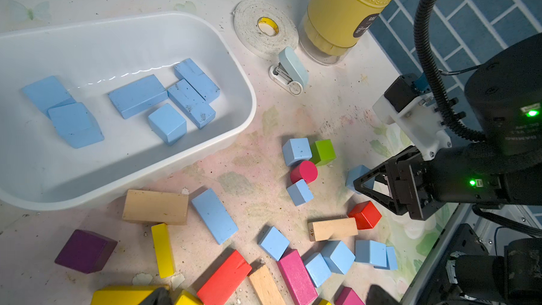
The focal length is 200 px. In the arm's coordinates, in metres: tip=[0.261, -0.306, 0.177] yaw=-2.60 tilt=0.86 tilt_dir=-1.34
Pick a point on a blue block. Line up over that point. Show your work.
Blue block: at (206, 203)
Spot straight below the gripper: (223, 266)
Error right in the image ≈ -0.024 m
Error up in the image ≈ 0.066 m
Image right, in the arm's axes = (cos(yaw), sin(yaw)) = (cos(-2.60), sin(-2.60)) = (-0.857, -0.516)
Image up, in the arm's axes = (-sin(yaw), cos(yaw)) = (0.516, -0.857)
Move = error right · image right + error up · image up = -0.024 · (-0.857, -0.516) + 0.066 · (0.516, -0.857) = (0.055, -0.044) m
New position = tip + move = (0.261, -0.306) + (0.055, -0.044) = (0.316, -0.350) m
Distance to move = √(0.055² + (-0.044)²) = 0.070 m
Lined up already (within 0.02 m)? 0.070 ≥ 0.02, so no
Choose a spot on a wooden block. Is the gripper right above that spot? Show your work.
Wooden block: at (260, 278)
Spot straight below the gripper: (223, 266)
Error right in the image ≈ 0.045 m
Error up in the image ≈ -0.013 m
Image right, in the arm's axes = (cos(yaw), sin(yaw)) = (cos(-2.60), sin(-2.60)) = (-0.857, -0.516)
Image up, in the arm's axes = (-sin(yaw), cos(yaw)) = (0.516, -0.857)
Move = error right · image right + error up · image up = 0.045 · (-0.857, -0.516) + (-0.013) · (0.516, -0.857) = (-0.045, -0.012) m
New position = tip + move = (0.261, -0.306) + (-0.045, -0.012) = (0.216, -0.318) m
Distance to move = √((-0.045)² + (-0.012)²) = 0.047 m
Lined up (within 0.02 m)? 0.047 ≥ 0.02, so no
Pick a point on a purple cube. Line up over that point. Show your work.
Purple cube: at (87, 250)
Spot straight below the gripper: (223, 266)
Error right in the image ≈ -0.127 m
Error up in the image ≈ 0.017 m
Image right, in the arm's axes = (cos(yaw), sin(yaw)) = (cos(-2.60), sin(-2.60)) = (-0.857, -0.516)
Image up, in the arm's axes = (-sin(yaw), cos(yaw)) = (0.516, -0.857)
Move = error right · image right + error up · image up = -0.127 · (-0.857, -0.516) + 0.017 · (0.516, -0.857) = (0.118, 0.051) m
New position = tip + move = (0.261, -0.306) + (0.118, 0.051) = (0.379, -0.255) m
Distance to move = √(0.118² + 0.051²) = 0.129 m
Lined up already (within 0.02 m)? 0.129 ≥ 0.02, so no
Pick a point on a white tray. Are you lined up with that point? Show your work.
White tray: at (99, 54)
Spot straight below the gripper: (223, 266)
Error right in the image ≈ -0.158 m
Error up in the image ≈ 0.213 m
Image right, in the arm's axes = (cos(yaw), sin(yaw)) = (cos(-2.60), sin(-2.60)) = (-0.857, -0.516)
Image up, in the arm's axes = (-sin(yaw), cos(yaw)) = (0.516, -0.857)
Move = error right · image right + error up · image up = -0.158 · (-0.857, -0.516) + 0.213 · (0.516, -0.857) = (0.245, -0.101) m
New position = tip + move = (0.261, -0.306) + (0.245, -0.101) = (0.506, -0.407) m
Distance to move = √(0.245² + (-0.101)²) = 0.265 m
Lined up (within 0.02 m)? 0.265 ≥ 0.02, so no
